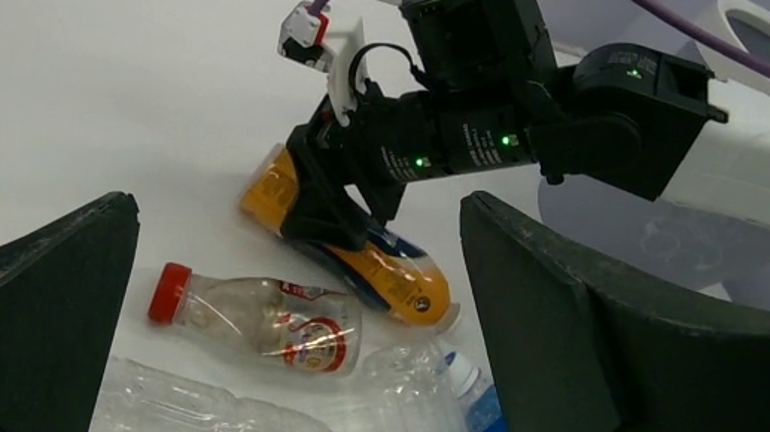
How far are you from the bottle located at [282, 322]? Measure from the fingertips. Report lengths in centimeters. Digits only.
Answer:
27.4
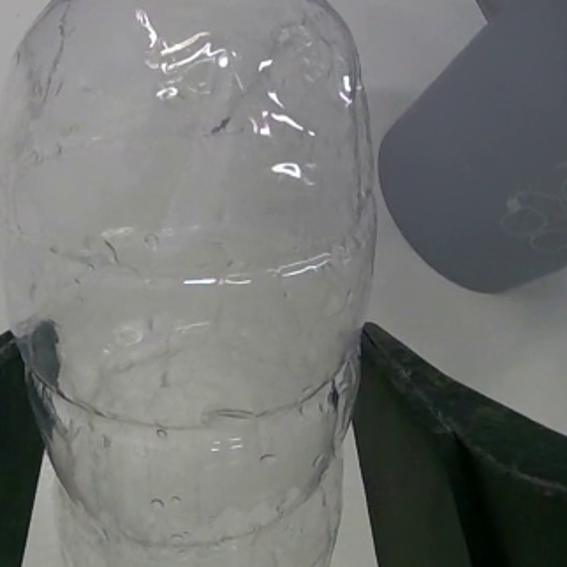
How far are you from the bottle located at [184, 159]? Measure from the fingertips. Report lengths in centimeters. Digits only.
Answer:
4.3
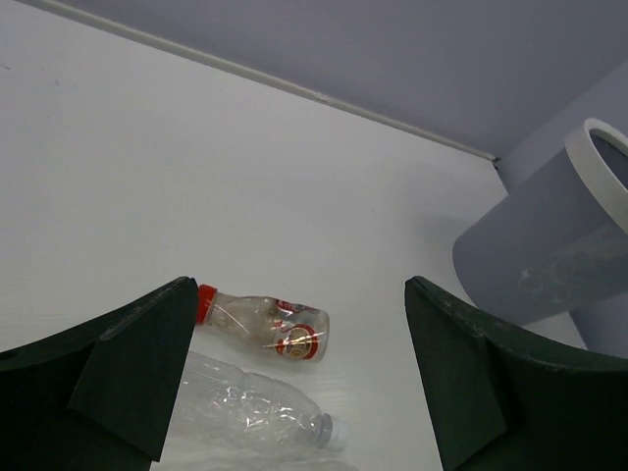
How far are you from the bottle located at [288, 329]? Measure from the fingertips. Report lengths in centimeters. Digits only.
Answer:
25.9
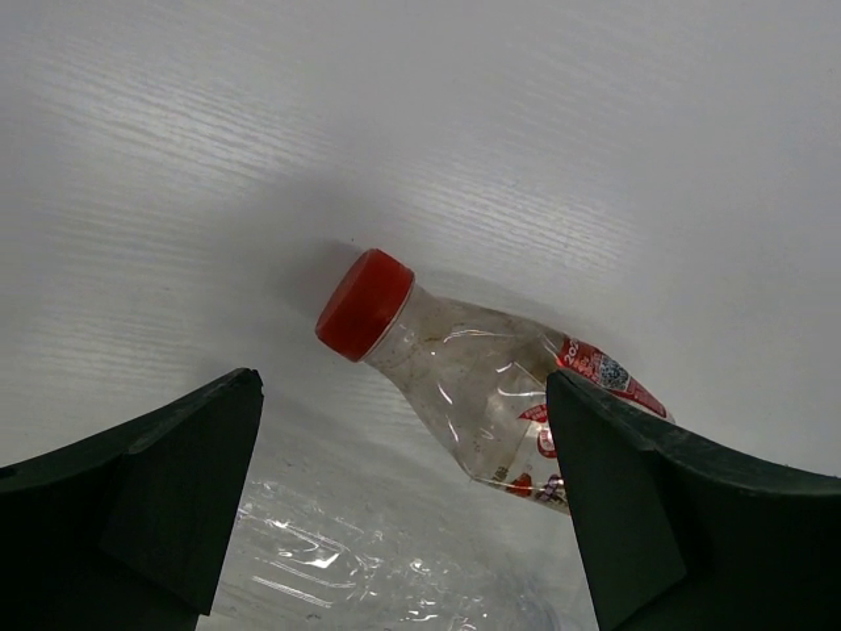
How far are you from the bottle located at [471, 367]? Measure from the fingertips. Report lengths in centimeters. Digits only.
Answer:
4.5
